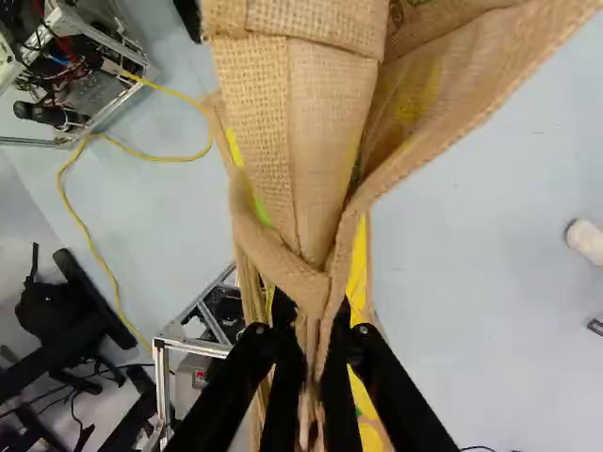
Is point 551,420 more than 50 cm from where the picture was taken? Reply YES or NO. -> YES
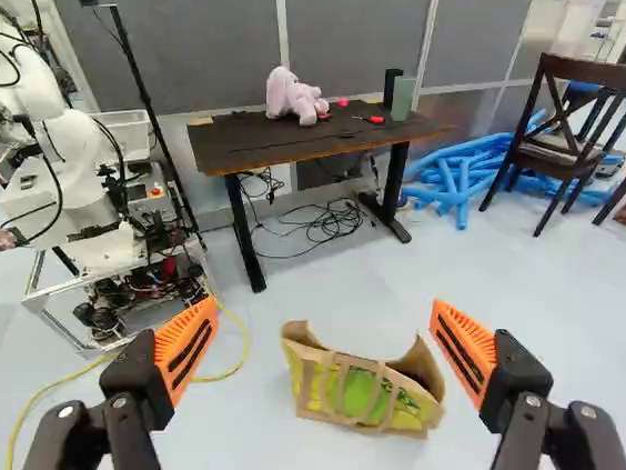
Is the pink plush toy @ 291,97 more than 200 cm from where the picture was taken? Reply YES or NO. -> NO
